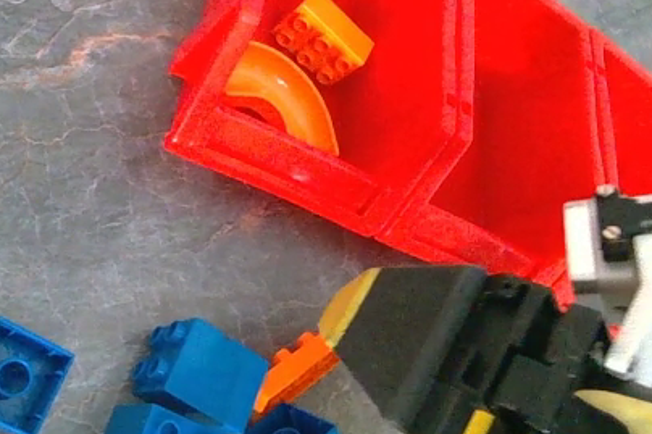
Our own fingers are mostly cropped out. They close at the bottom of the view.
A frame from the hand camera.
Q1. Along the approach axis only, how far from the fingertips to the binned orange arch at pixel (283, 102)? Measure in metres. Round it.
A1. 0.25 metres

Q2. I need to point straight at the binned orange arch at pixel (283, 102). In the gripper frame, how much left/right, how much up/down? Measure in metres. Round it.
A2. Right: 0.02 metres, then down: 0.03 metres

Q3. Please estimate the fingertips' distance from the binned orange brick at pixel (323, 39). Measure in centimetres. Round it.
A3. 28 centimetres

